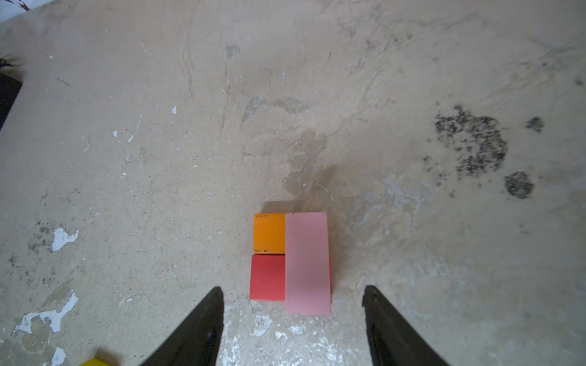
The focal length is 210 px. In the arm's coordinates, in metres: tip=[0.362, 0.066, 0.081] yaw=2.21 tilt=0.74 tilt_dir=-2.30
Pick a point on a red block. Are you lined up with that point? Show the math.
Red block: at (267, 268)
Spot straight below the gripper: (301, 281)
Error right in the picture ≈ -0.028 m
Error up in the picture ≈ 0.006 m
Picture right, in the arm's axes = (cos(yaw), sin(yaw)) = (cos(2.21), sin(2.21)) = (-0.597, 0.803)
Picture up, in the arm's axes = (-sin(yaw), cos(yaw)) = (-0.803, -0.597)
Move = error right × picture right + error up × picture up = -0.028 × (-0.597, 0.803) + 0.006 × (-0.803, -0.597) = (0.012, -0.026) m
New position = tip + move = (0.362, 0.066) + (0.012, -0.026) = (0.374, 0.040) m
Distance to move = √(0.012² + (-0.026)²) = 0.029 m
Lined up (within 0.02 m)? 0.029 ≥ 0.02, so no
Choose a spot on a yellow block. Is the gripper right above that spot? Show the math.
Yellow block: at (269, 223)
Spot straight below the gripper: (301, 281)
Error right in the picture ≈ -0.026 m
Error up in the picture ≈ 0.037 m
Picture right, in the arm's axes = (cos(yaw), sin(yaw)) = (cos(2.21), sin(2.21)) = (-0.597, 0.803)
Picture up, in the arm's axes = (-sin(yaw), cos(yaw)) = (-0.803, -0.597)
Move = error right × picture right + error up × picture up = -0.026 × (-0.597, 0.803) + 0.037 × (-0.803, -0.597) = (-0.014, -0.043) m
New position = tip + move = (0.362, 0.066) + (-0.014, -0.043) = (0.348, 0.023) m
Distance to move = √((-0.014)² + (-0.043)²) = 0.045 m
Lined up (within 0.02 m)? 0.045 ≥ 0.02, so no
